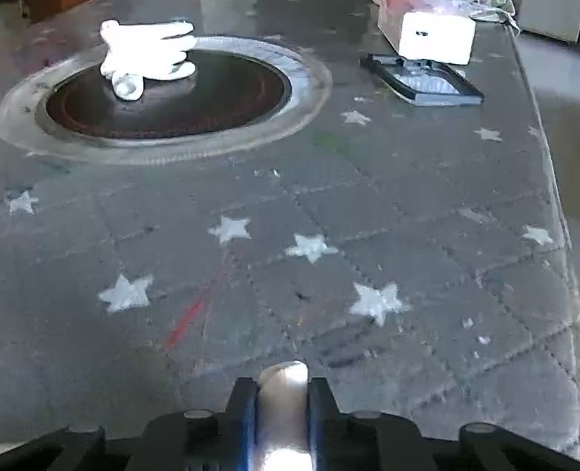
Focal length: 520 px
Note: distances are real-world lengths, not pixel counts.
How far is it from the point at (41, 330) over to the point at (103, 84)? Round it.
32 centimetres
Which is the more distant of the point at (458, 6) and the point at (551, 273)?
the point at (458, 6)
whats closer to the camera the point at (251, 329) or the point at (103, 84)
the point at (251, 329)
what is distance of the point at (41, 330) to the camera
Round it.
23 centimetres
At what distance from the camera does the point at (354, 150) appear? Round it.
38 centimetres
Are the camera and the point at (384, 220) separated by more than 50 centimetres?
no
Determine the distance from the point at (354, 150) to the point at (384, 220). Round it.
9 centimetres
